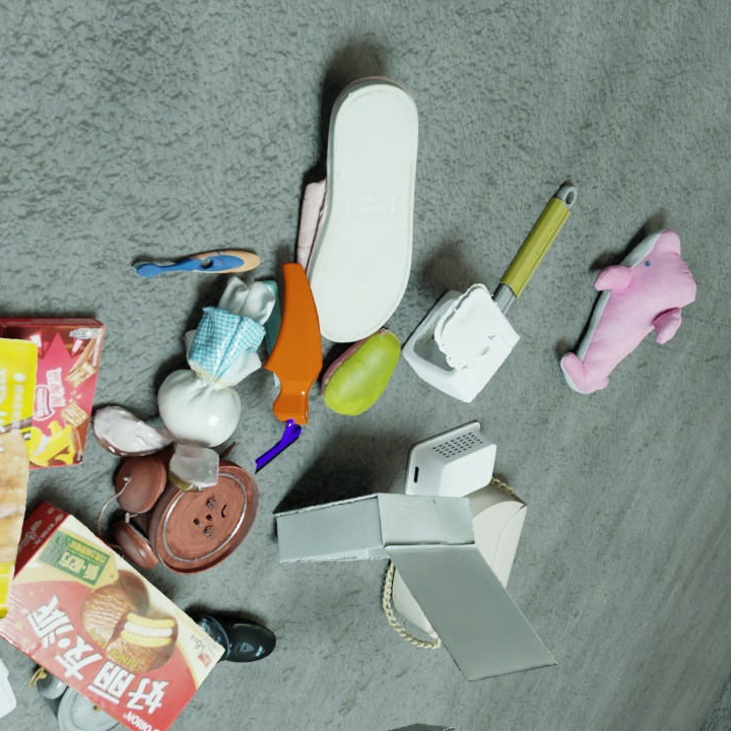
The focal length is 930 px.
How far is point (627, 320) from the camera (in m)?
1.254
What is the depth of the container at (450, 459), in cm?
122.1
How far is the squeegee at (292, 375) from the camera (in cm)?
90.0
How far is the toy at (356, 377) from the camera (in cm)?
101.9
